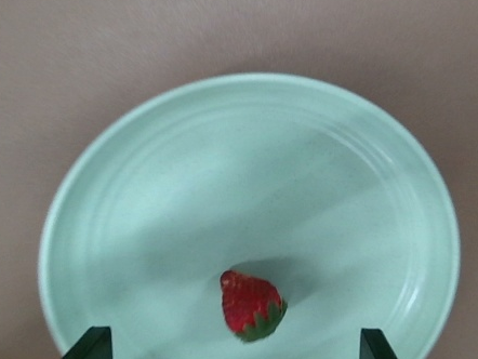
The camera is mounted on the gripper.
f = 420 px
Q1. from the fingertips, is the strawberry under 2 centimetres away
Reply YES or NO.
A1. NO.

